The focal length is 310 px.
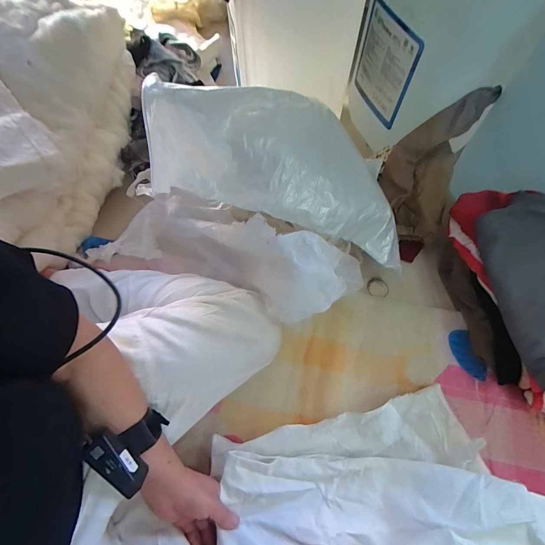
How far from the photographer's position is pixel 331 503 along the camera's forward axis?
17.04 inches

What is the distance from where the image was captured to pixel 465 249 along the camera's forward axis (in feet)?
1.90

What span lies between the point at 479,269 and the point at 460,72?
347 millimetres

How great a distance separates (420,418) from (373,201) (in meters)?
0.37

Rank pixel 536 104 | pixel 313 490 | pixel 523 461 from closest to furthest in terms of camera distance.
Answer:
pixel 313 490
pixel 523 461
pixel 536 104

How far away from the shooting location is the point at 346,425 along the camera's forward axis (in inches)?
19.29

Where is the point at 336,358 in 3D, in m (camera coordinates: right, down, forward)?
(0.119, 0.158, 0.570)

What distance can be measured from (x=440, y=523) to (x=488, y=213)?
47.9 centimetres

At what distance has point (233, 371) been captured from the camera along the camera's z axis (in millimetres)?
464

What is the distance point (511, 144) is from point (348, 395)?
58.5 cm

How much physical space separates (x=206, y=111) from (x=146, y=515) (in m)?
0.57

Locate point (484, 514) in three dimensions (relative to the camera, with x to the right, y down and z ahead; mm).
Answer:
(261, 299, 382)

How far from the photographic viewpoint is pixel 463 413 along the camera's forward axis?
1.732 feet

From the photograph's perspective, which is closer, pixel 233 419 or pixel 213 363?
pixel 213 363

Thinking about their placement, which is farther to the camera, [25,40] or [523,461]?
[25,40]

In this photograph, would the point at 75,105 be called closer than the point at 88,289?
No

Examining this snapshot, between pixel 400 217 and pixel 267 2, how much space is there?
439 mm

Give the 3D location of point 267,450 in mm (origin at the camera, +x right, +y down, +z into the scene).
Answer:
(-7, 266, 462)

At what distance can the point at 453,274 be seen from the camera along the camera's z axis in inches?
24.31

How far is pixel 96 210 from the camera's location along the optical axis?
0.69m

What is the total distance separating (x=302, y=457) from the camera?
466 mm

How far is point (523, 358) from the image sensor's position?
482 mm

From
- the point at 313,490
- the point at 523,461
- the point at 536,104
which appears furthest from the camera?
the point at 536,104
